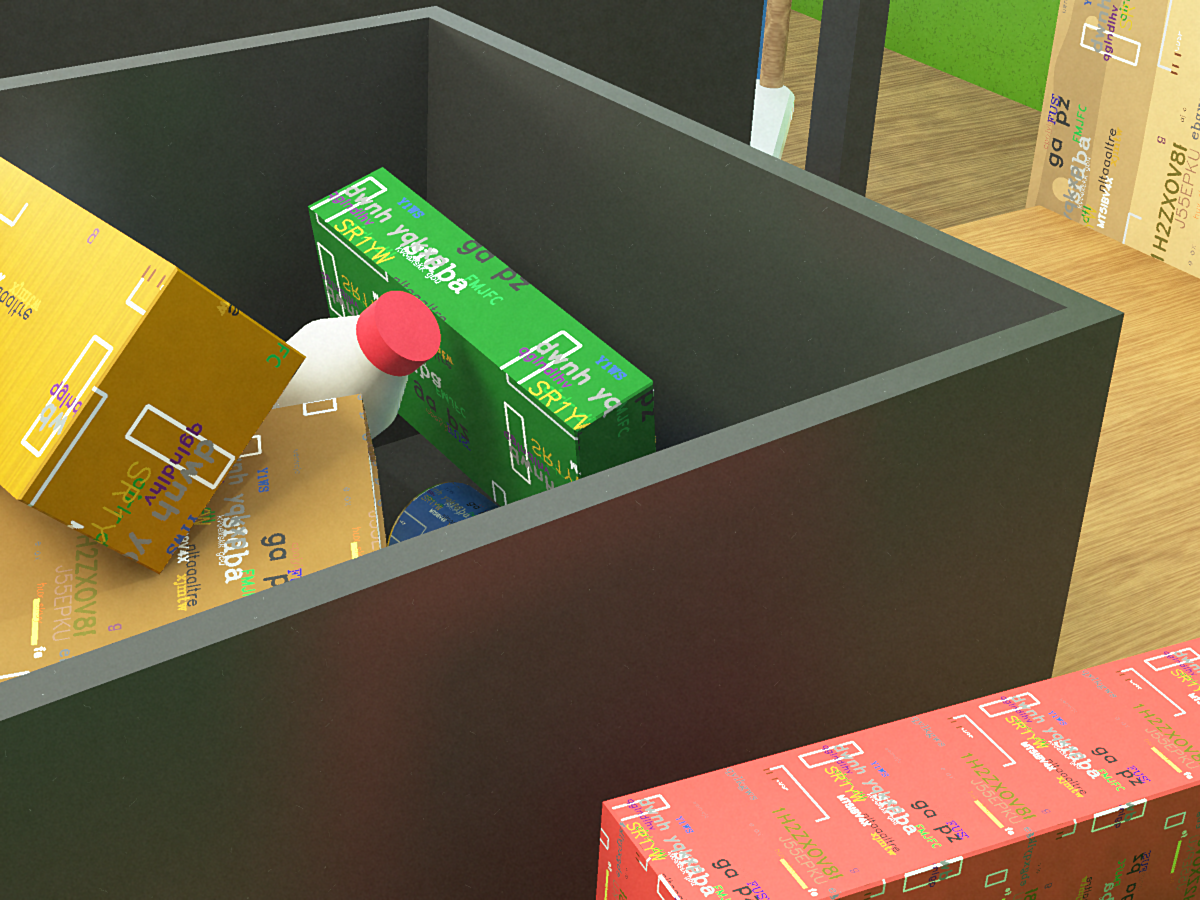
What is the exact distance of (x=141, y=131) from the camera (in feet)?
2.732

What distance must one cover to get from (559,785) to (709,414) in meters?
0.284

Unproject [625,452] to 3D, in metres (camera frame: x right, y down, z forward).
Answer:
(0.010, 0.001, 0.757)

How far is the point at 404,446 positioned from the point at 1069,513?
40.6 centimetres

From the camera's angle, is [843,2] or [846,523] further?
[843,2]

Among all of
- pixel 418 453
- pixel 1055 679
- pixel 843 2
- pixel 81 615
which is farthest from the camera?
pixel 843 2

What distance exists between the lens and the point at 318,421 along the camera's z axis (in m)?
0.715

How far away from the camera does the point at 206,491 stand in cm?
66.5

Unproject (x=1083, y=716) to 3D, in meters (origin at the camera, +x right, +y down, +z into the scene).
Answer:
(0.136, 0.075, 0.553)

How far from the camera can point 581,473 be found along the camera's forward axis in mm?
745

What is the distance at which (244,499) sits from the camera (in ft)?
2.260

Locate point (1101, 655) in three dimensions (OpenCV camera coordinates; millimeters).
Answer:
(221, 91, 868)

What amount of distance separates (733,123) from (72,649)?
1.048m

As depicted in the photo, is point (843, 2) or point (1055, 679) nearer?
point (1055, 679)

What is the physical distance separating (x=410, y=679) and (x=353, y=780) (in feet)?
0.100

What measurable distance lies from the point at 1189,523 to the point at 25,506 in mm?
568

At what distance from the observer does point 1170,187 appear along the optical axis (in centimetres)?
124.9

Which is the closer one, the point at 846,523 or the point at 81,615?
the point at 846,523

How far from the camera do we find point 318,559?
0.665 meters

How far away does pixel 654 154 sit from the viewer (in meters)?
0.802

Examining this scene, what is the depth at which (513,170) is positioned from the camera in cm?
88.3

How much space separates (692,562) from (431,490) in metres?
0.308

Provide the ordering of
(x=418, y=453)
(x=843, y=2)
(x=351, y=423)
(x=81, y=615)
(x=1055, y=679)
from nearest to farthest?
(x=1055, y=679) < (x=81, y=615) < (x=351, y=423) < (x=418, y=453) < (x=843, y=2)
